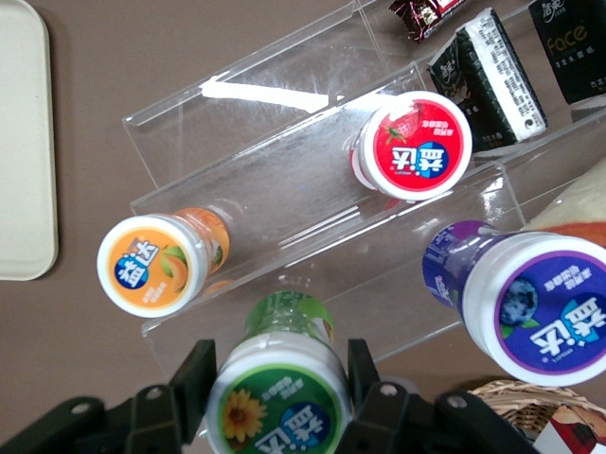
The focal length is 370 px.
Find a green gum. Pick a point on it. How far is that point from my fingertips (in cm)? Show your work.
Where the fingertips would meet: pixel (284, 352), depth ≈ 15.5 cm
Green gum: pixel (276, 398), depth ≈ 12.6 cm
Forward = object depth - fingertip depth = 12.6 - 15.5 = -2.9 cm
Right of the fingertips ≈ -0.1 cm
Down from the fingertips ≈ 0.6 cm
Straight-line distance = √(forward² + right² + down²) = √((-2.9)² + (-0.1)² + 0.6²) = 3.0 cm
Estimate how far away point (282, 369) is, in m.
0.125
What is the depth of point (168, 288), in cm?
19.1
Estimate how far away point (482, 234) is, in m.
0.174
